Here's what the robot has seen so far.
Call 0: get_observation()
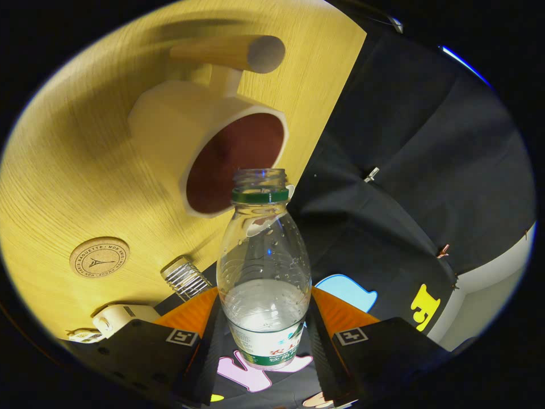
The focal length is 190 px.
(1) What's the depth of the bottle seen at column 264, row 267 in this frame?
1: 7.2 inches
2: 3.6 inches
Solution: 2
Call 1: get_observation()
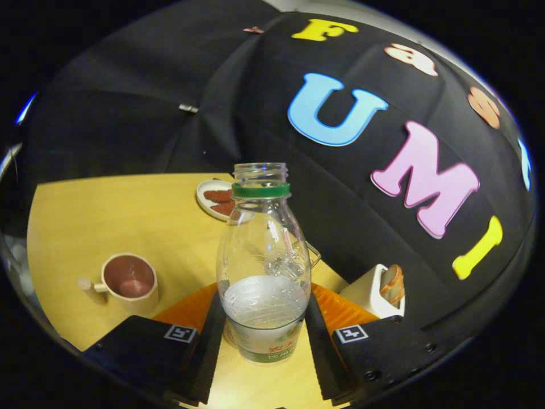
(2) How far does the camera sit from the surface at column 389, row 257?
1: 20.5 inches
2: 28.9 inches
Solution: 1
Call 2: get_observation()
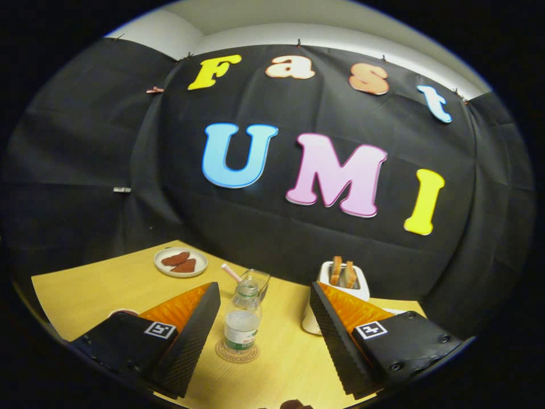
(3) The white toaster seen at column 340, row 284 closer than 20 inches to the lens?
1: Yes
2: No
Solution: 1
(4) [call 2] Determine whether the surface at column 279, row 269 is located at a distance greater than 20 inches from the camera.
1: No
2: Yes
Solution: 2
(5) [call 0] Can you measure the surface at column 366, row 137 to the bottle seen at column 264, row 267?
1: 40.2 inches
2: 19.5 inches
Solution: 1
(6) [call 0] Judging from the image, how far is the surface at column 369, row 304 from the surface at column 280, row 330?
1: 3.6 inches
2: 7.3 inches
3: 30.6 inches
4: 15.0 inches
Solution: 3
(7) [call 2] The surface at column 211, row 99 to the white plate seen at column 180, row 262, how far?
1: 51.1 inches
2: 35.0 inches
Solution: 2
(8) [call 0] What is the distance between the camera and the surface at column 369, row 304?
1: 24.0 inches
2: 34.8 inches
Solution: 1
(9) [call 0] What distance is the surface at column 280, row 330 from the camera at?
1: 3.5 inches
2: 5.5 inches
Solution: 1
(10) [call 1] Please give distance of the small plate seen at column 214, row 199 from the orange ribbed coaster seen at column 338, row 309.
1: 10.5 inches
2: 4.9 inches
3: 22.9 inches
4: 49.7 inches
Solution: 3
